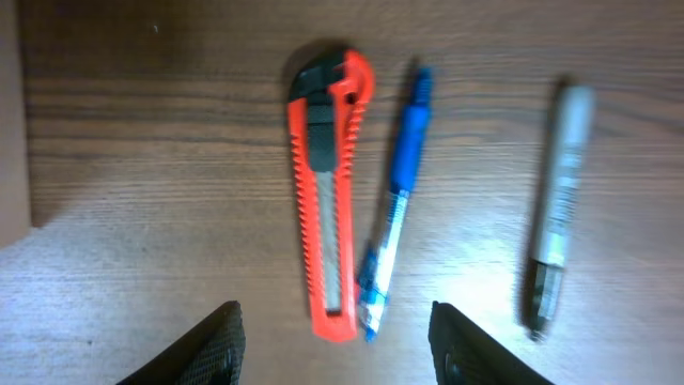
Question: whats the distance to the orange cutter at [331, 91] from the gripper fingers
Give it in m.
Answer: 0.10 metres

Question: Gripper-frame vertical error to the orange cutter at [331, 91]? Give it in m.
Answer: 0.05 metres up

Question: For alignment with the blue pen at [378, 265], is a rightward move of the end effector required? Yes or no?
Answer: yes

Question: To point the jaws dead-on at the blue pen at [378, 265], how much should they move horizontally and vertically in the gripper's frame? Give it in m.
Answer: 0.02 metres right, then 0.04 metres down

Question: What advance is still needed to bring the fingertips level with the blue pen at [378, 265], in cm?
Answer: 8 centimetres

